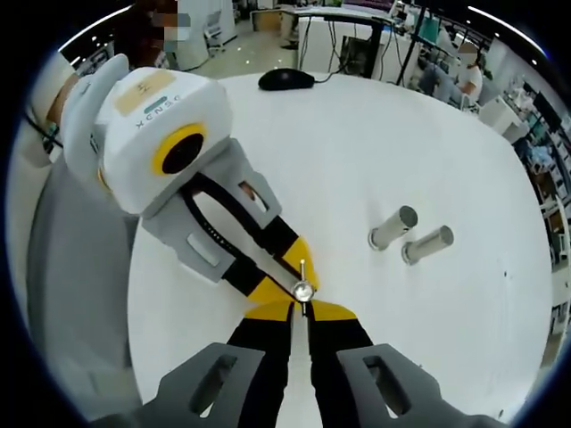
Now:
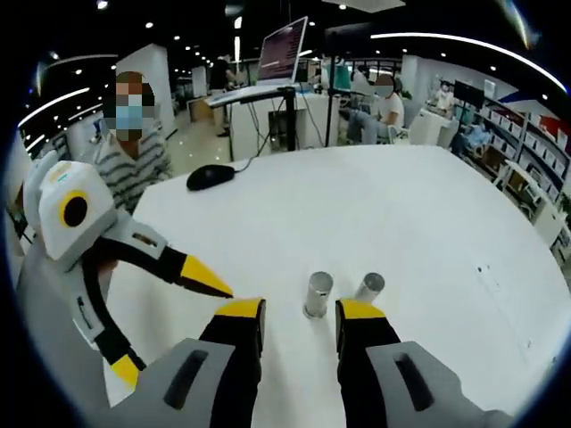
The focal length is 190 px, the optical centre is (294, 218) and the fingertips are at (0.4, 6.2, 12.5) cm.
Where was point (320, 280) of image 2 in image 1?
[408, 214]
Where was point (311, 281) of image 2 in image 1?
[400, 212]
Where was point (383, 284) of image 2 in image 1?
[452, 241]
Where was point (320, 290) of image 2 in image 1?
[406, 224]
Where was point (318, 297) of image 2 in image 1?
[395, 230]
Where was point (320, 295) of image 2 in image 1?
[403, 229]
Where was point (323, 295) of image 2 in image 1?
[405, 230]
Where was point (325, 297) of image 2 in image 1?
[405, 232]
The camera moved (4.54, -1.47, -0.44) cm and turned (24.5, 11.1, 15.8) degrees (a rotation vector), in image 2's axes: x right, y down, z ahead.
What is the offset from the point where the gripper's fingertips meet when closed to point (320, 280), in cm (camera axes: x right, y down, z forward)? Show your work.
Match in image 1: (408, 214)
Lens distortion: too large to triangulate
Depth by eye: about 14.2 cm
Right of the camera: about 2.0 cm
Down from the camera: about 4.9 cm
Offset = (right, down, depth) - fingertips = (2.0, 4.9, 14.2) - (0.4, 6.2, 12.5) = (1.6, -1.3, 1.7) cm
If I closed now, would that point be between the fingertips? no
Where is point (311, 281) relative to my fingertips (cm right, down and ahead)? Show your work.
Match in image 1: (400, 212)
Lens distortion: too large to triangulate
Depth by eye: about 14.3 cm
Right of the camera: about 1.4 cm
Down from the camera: about 5.0 cm
Offset = (right, down, depth) - fingertips = (1.4, 5.0, 14.3) - (0.4, 6.2, 12.5) = (1.0, -1.2, 1.8) cm
If I closed now, would that point be between the fingertips? no
